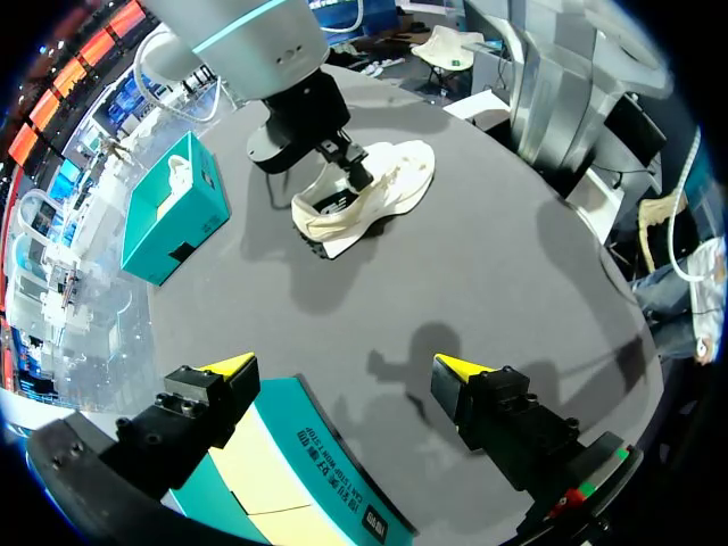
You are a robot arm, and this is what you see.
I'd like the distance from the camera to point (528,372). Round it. 28 centimeters
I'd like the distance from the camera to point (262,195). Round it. 51 centimeters
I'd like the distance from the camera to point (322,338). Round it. 37 centimeters
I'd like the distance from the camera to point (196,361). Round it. 40 centimeters
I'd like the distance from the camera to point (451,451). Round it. 26 centimeters
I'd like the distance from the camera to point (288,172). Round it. 52 centimeters
